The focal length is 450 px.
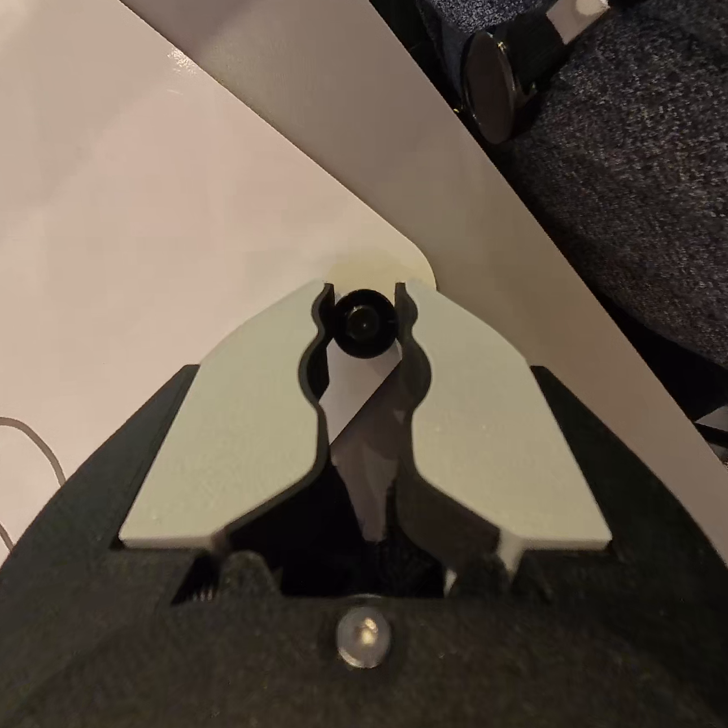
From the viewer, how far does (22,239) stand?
5.83 inches

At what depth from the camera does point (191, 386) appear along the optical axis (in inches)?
3.48

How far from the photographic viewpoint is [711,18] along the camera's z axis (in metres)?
0.077

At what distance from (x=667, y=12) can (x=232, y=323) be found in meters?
0.134

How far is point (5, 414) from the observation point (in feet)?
0.500

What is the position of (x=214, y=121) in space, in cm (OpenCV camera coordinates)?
(-5.0, -8.2, 14.4)

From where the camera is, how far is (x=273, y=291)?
14.8 cm

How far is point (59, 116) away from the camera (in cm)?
14.5

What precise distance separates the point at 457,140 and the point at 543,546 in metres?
0.128

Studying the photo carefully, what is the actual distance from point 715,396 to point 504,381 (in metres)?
0.217

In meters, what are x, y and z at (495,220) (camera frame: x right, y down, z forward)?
(0.043, -0.049, 0.146)

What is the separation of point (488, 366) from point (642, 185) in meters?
0.070

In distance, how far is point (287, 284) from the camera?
148 mm

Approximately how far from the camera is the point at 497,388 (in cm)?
8.9

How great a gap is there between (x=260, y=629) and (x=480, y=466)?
39 mm

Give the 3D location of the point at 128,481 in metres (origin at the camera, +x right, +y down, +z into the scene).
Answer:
(-0.036, 0.017, 0.072)

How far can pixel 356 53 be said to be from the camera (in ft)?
0.467
